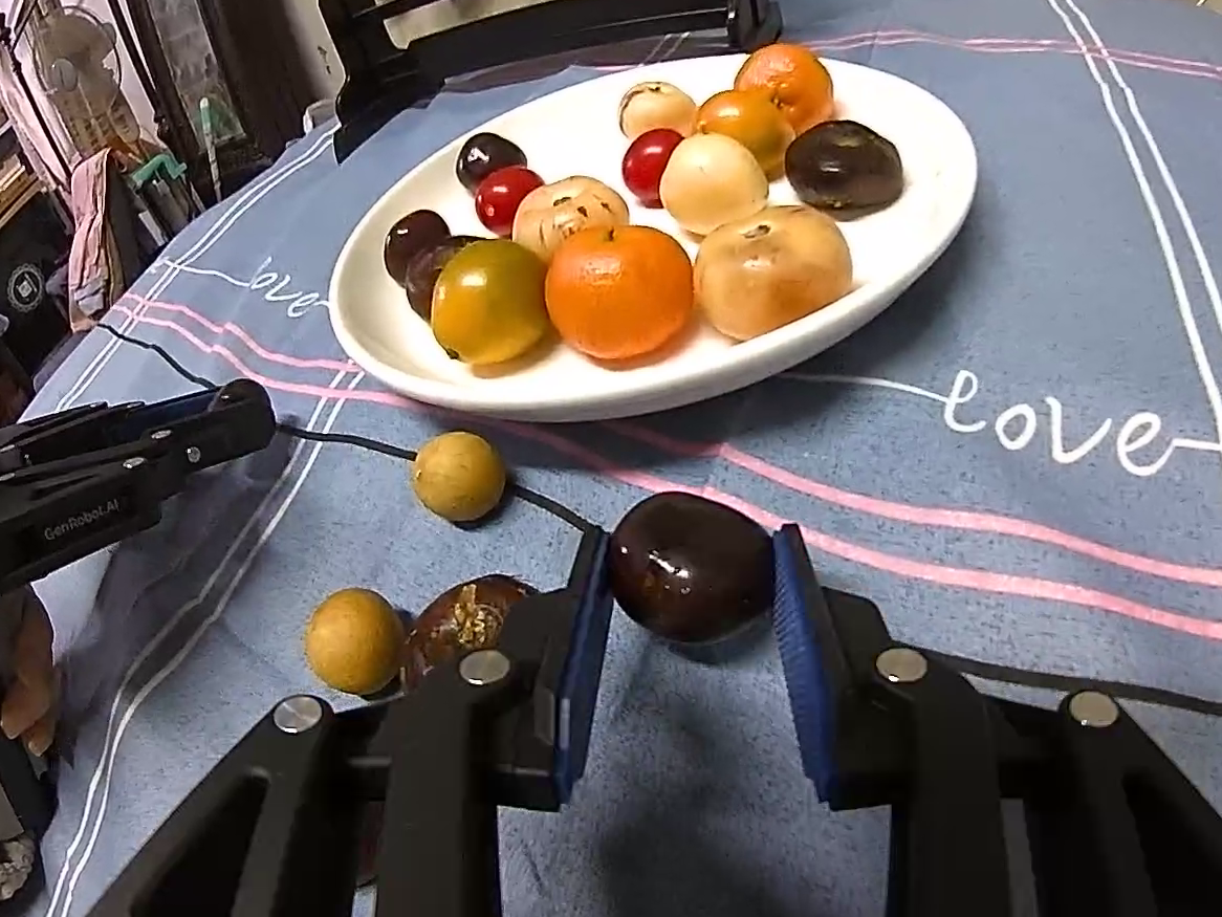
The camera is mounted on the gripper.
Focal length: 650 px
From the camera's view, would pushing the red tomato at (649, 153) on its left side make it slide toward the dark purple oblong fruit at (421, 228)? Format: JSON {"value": "no"}
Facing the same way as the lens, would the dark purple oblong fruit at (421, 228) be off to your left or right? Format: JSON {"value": "left"}
